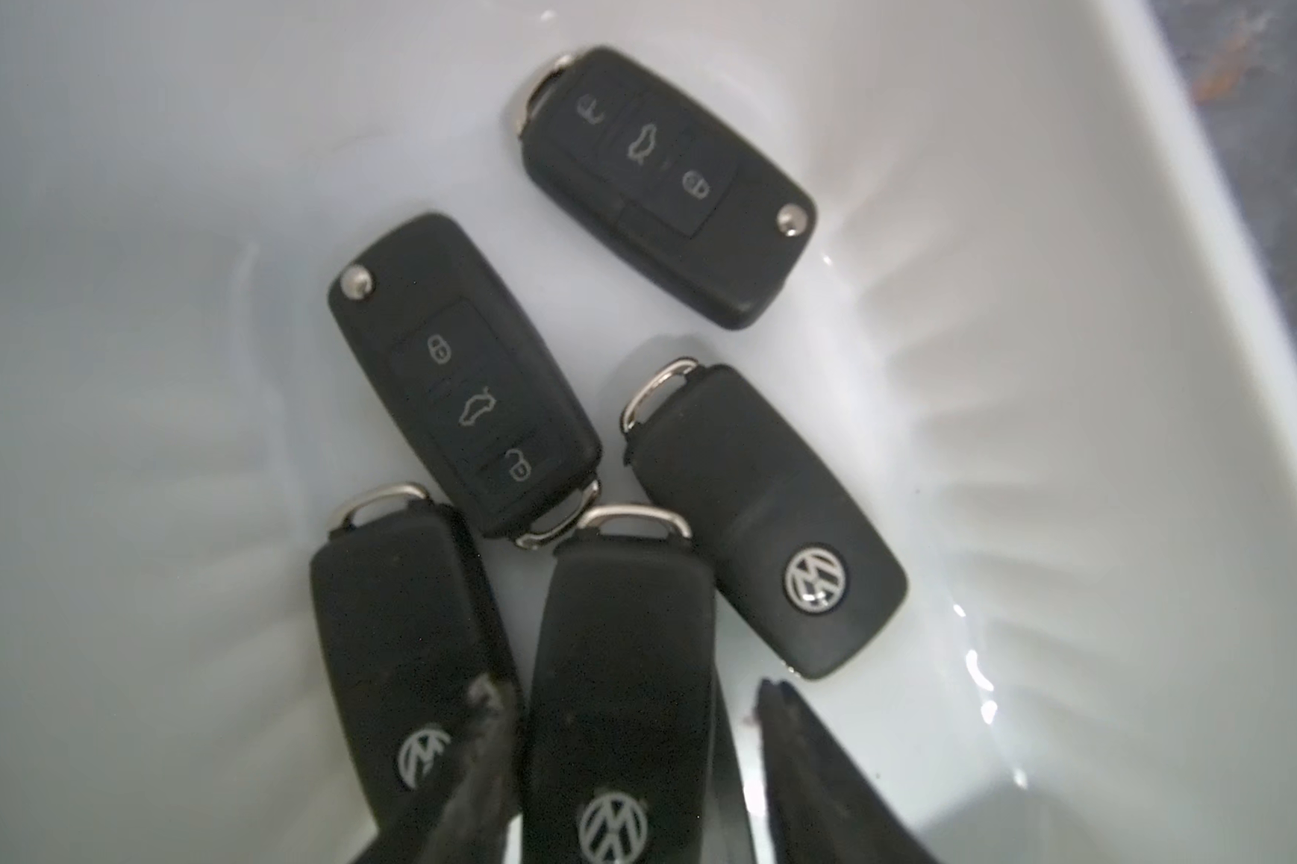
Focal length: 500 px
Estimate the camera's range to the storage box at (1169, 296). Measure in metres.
Approximately 0.065 m

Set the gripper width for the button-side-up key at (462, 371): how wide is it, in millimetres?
Approximately 33 mm

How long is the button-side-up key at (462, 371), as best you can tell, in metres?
Approximately 0.063 m

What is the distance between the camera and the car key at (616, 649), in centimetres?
Approximately 9.1 cm

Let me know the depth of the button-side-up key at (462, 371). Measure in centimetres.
Approximately 10.1 cm

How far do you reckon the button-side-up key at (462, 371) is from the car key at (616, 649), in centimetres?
Approximately 5.8 cm

